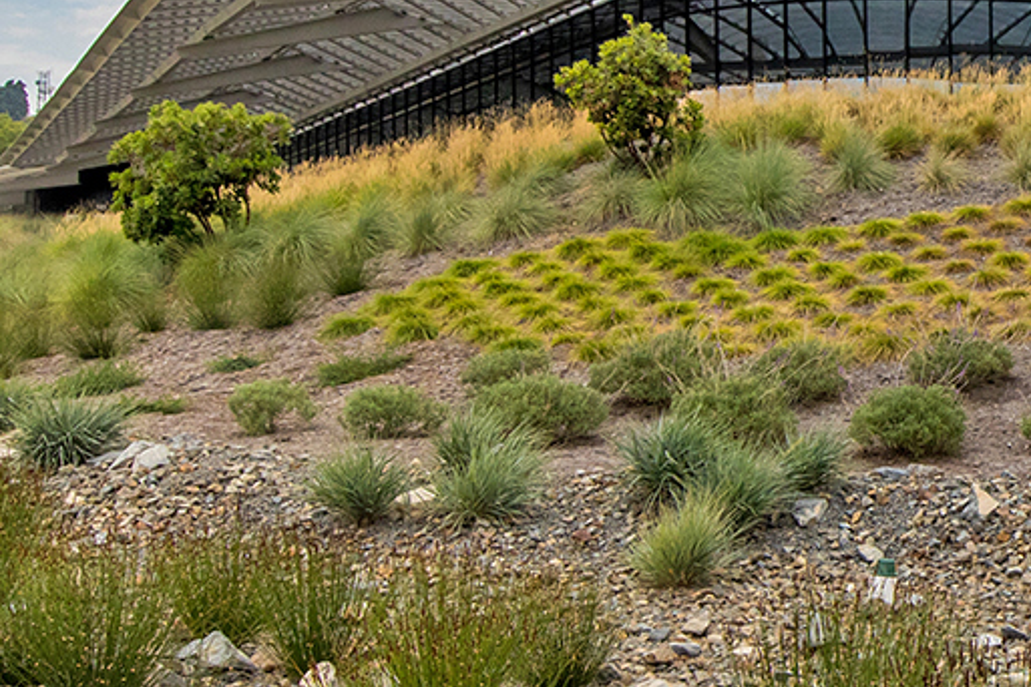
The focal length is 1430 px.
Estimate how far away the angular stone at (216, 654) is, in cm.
669.9
